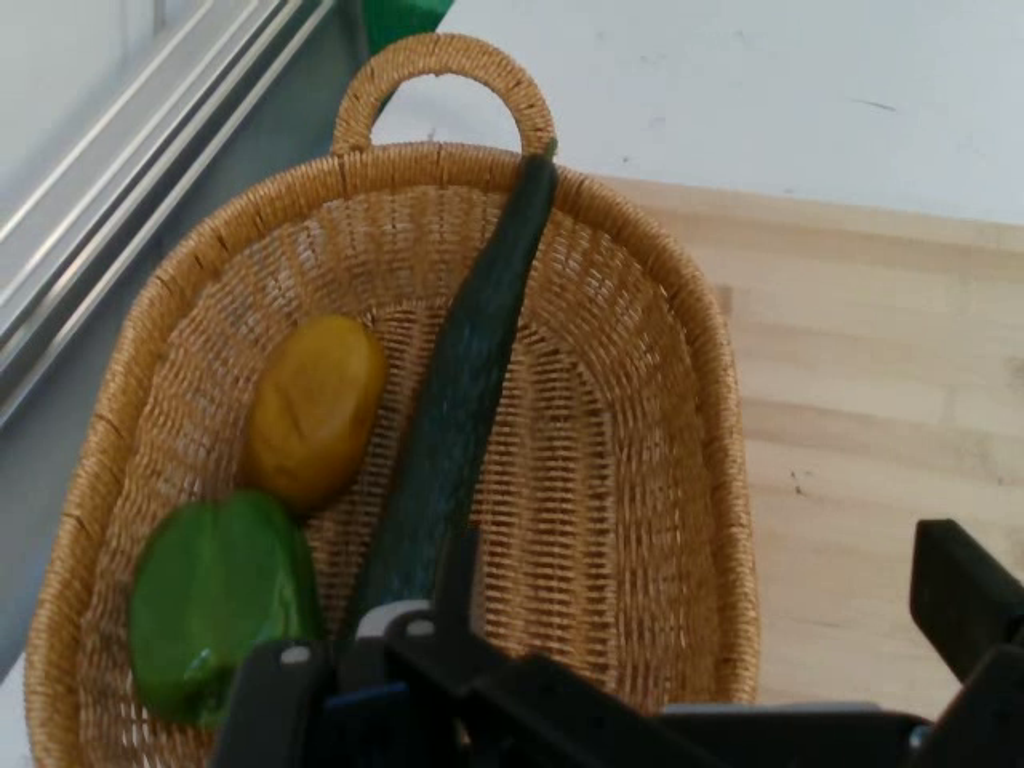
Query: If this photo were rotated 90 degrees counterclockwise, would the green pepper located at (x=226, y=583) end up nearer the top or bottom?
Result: bottom
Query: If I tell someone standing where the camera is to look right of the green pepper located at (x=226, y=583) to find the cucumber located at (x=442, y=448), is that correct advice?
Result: yes
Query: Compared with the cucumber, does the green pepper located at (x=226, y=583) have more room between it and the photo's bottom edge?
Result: no
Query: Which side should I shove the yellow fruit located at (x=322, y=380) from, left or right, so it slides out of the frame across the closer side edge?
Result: right
